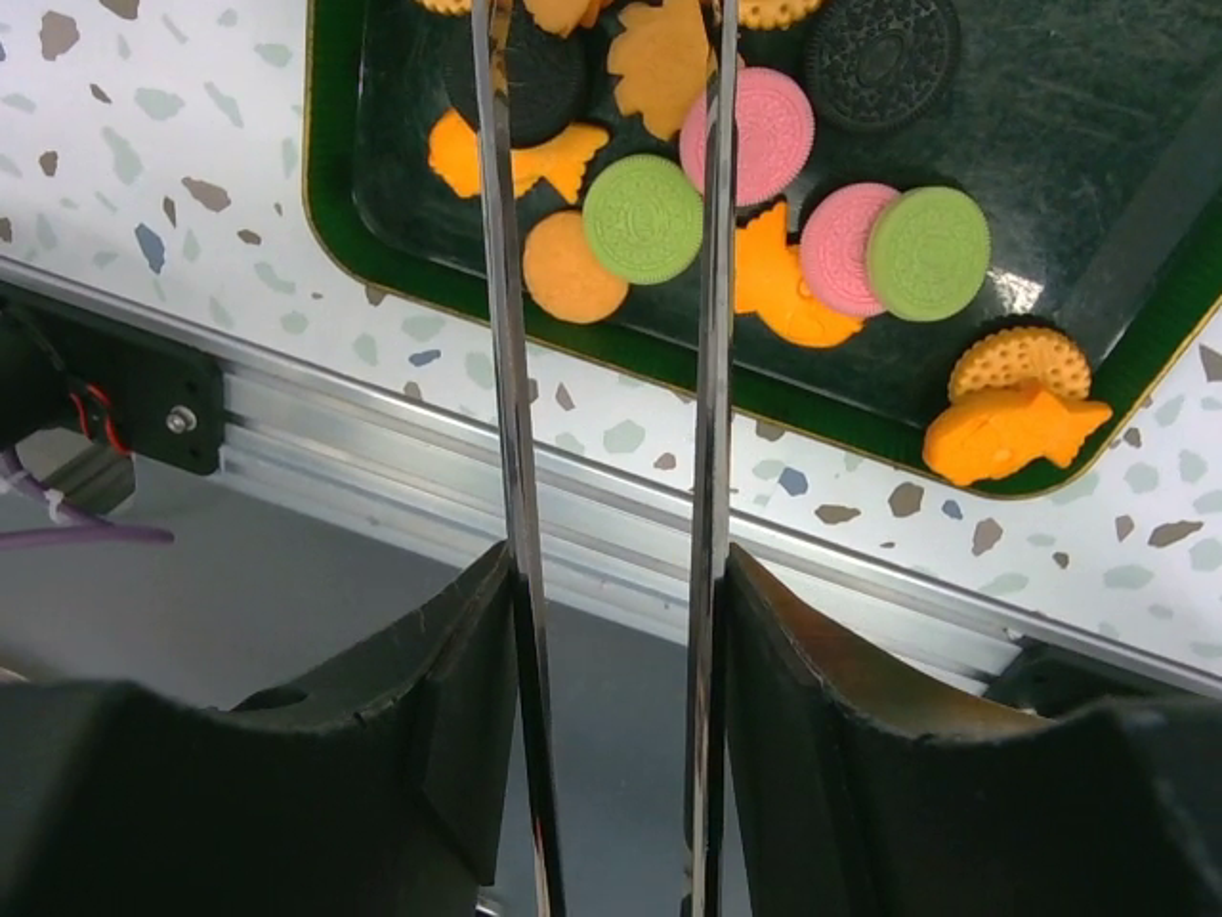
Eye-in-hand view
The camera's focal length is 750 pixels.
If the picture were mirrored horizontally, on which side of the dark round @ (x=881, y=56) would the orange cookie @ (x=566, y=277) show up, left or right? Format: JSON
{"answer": "right"}
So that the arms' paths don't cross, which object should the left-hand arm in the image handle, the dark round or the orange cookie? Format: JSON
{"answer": "the orange cookie"}
